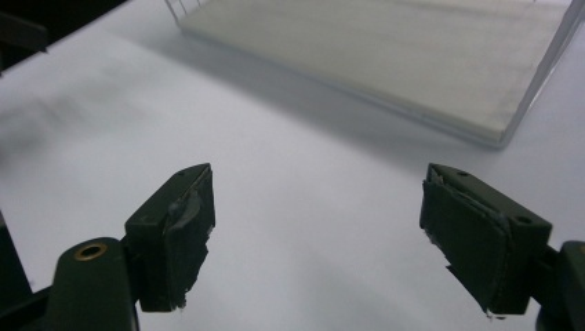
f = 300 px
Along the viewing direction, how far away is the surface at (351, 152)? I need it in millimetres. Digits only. 226
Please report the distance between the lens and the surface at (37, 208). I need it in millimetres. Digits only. 260
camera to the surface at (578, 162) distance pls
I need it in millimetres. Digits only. 182
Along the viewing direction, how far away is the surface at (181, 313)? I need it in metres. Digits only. 0.182
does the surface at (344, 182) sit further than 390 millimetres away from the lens nope
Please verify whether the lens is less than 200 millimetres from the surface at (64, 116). nope
